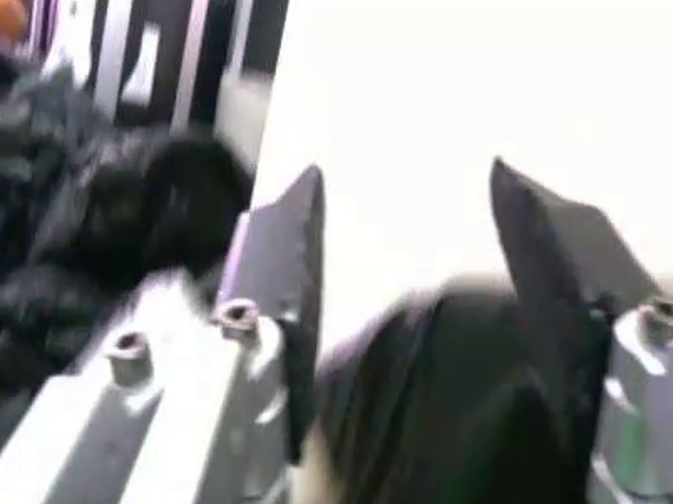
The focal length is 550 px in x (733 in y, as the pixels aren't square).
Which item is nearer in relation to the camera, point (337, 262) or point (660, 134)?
point (660, 134)

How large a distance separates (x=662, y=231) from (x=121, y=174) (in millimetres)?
598

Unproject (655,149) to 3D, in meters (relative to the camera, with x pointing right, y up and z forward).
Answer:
(0.226, 0.054, 0.376)

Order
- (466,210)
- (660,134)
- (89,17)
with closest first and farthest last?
(660,134)
(466,210)
(89,17)

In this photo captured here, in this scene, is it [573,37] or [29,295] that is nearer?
[573,37]

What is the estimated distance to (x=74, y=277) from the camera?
2.236ft

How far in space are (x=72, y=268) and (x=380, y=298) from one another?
0.391 m

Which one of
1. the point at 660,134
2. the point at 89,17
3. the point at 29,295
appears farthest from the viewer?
the point at 89,17

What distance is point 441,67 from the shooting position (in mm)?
517

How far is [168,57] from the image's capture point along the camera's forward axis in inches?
43.88

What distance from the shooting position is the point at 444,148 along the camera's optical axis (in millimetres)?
510

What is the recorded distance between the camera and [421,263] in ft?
1.719

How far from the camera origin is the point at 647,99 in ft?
1.248

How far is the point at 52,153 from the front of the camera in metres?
0.778

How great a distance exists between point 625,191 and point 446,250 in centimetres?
16.2

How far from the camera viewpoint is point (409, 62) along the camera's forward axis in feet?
1.790

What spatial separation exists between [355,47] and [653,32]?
313 mm

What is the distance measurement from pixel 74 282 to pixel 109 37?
50.9 cm

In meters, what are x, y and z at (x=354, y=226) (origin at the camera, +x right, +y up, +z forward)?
(0.018, 0.021, 0.594)

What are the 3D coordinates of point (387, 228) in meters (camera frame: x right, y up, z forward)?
(0.052, 0.018, 0.559)

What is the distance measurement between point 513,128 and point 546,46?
2.24 inches

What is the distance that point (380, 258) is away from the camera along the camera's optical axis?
563 millimetres

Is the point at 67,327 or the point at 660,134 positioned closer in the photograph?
the point at 660,134
